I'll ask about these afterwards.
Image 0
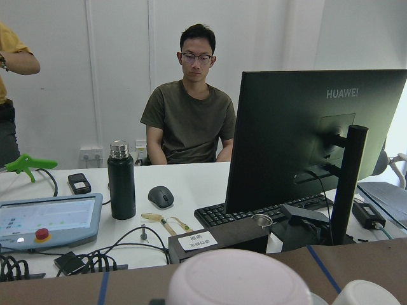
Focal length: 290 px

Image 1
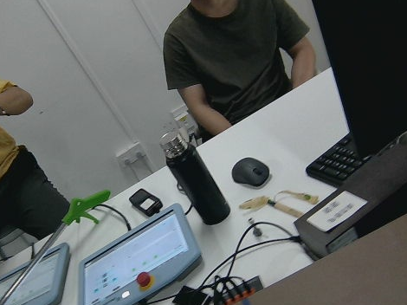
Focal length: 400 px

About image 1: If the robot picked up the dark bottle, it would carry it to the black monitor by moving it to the right in the frame.
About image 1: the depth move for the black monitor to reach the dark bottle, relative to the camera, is farther
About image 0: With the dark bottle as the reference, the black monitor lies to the right in the picture.
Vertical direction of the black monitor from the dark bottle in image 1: up
